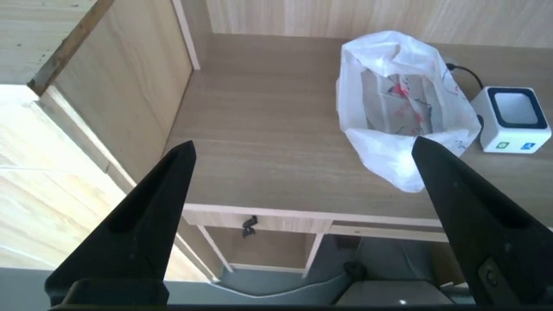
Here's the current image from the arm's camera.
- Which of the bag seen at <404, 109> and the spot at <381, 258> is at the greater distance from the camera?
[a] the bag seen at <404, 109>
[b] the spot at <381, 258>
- b
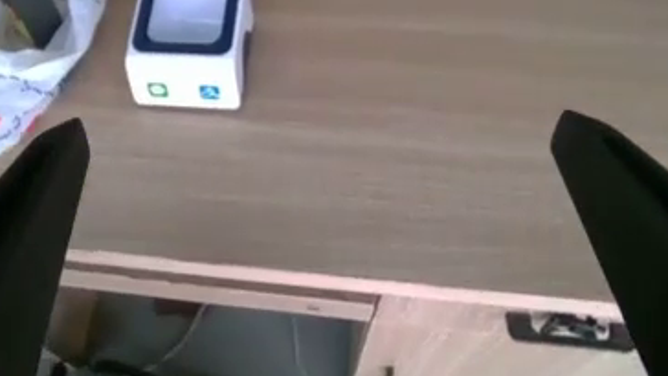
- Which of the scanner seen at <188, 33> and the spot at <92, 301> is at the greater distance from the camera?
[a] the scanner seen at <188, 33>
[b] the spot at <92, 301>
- b
